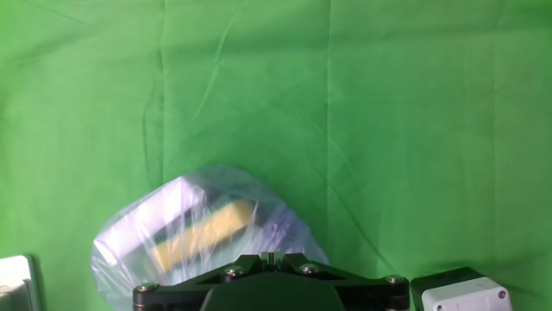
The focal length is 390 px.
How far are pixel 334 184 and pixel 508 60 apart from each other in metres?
0.23

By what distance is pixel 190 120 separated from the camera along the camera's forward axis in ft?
1.39

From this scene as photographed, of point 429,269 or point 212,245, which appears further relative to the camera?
point 429,269

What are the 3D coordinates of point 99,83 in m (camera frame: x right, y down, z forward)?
(-0.194, -0.074, 0.423)

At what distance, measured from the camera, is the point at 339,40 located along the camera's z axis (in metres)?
0.42

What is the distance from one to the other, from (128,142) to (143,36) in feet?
0.38

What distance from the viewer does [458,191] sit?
1.397 feet

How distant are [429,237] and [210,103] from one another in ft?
0.91

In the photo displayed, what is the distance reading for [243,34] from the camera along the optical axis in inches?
16.70

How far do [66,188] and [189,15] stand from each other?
228 mm

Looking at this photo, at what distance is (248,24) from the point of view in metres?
0.42

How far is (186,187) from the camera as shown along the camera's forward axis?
1.163 ft

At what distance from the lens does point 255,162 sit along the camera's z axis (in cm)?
42.4

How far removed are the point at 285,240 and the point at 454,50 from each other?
277 mm

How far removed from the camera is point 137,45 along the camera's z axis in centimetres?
42.4

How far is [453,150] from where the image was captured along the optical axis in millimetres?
426

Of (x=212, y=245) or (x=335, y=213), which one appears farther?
(x=335, y=213)

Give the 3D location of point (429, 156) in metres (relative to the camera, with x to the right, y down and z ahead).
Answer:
(0.164, 0.005, 0.426)

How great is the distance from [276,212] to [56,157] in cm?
25.2

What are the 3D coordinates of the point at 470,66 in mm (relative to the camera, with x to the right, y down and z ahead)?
(209, -94, 427)

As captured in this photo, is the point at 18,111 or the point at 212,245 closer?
the point at 212,245
